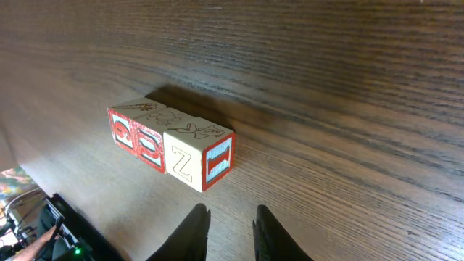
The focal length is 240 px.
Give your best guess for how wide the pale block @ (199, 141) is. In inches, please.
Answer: 1.6in
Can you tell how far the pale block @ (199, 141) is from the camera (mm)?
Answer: 128mm
